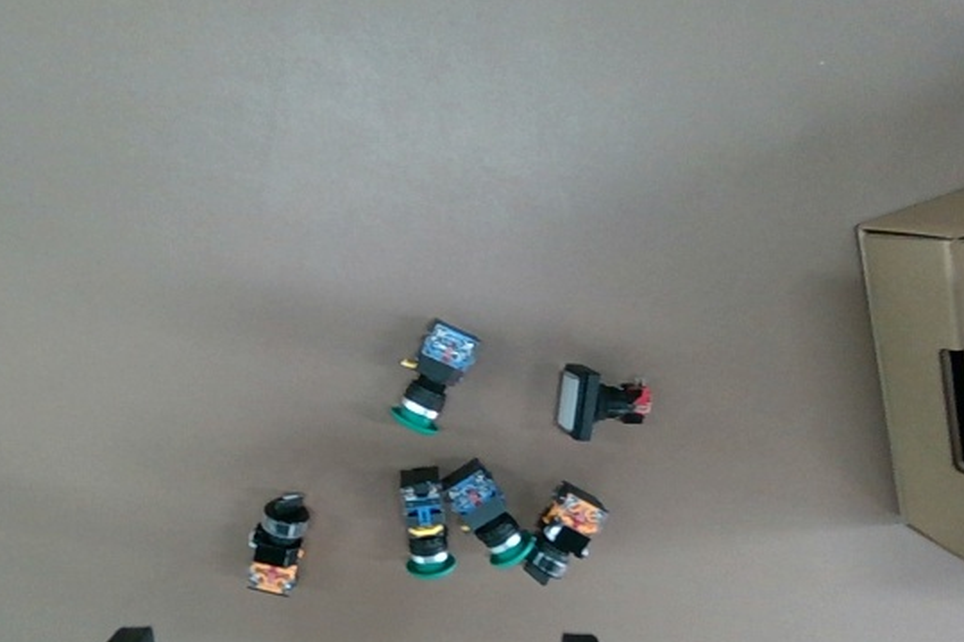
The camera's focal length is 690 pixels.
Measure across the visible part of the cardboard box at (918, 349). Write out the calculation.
True size ≈ 24.4 cm
Opposite edges: (918, 204), (918, 530)
Apparent size = 530 - 204 = 326 px
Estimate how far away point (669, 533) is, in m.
0.551
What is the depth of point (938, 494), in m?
0.491
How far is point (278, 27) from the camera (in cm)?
45.0
